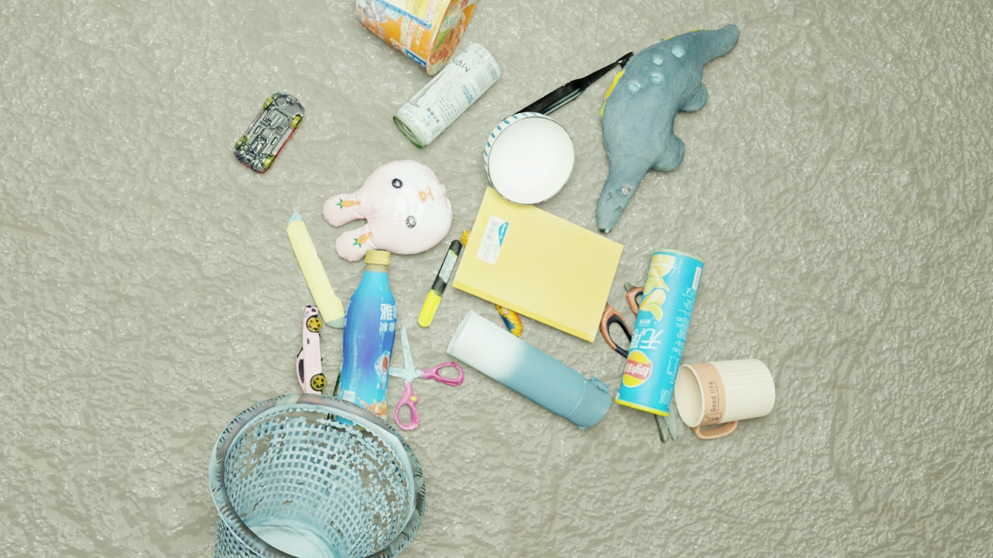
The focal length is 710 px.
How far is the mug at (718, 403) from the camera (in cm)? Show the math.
Edges: (674, 398), (775, 398)
Real size across the line of sight ~ 13.6 cm
Size in pixels = 775 - 674 = 101 px
Distance from the camera = focal length * real size / size in pixels = 710 * 13.6 / 101 = 95.6 cm
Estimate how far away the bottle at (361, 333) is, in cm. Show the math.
Edges: (377, 250), (360, 406)
Real size across the line of sight ~ 19.4 cm
Size in pixels = sqrt((377 - 360)**2 + (406 - 250)**2) = 157 px
Distance from the camera = focal length * real size / size in pixels = 710 * 19.4 / 157 = 87.7 cm
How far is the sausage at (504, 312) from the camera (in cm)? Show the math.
Edges: (462, 230), (520, 336)
Real size across the line of sight ~ 15.9 cm
Size in pixels = sqrt((520 - 462)**2 + (336 - 230)**2) = 121 px
Distance from the camera = focal length * real size / size in pixels = 710 * 15.9 / 121 = 93.3 cm
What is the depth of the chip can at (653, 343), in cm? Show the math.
Edges: (681, 252), (641, 409)
Real size across the line of sight ~ 21.3 cm
Size in pixels = sqrt((681 - 641)**2 + (409 - 252)**2) = 162 px
Distance from the camera = focal length * real size / size in pixels = 710 * 21.3 / 162 = 93.4 cm
